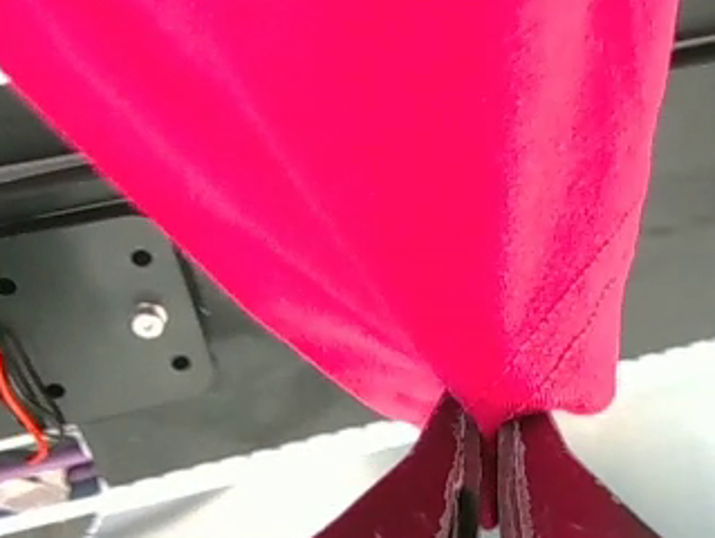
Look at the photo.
<question>Estimate depth: the point at [456, 404].</question>
<answer>around 0.127 m</answer>
<question>Estimate depth: the point at [671, 173].</question>
<answer>around 0.293 m</answer>
<question>Estimate depth: the point at [144, 348].</question>
<answer>around 0.295 m</answer>
<question>Estimate depth: the point at [624, 373].</question>
<answer>around 0.332 m</answer>
<question>Estimate depth: the point at [155, 339].</question>
<answer>around 0.294 m</answer>
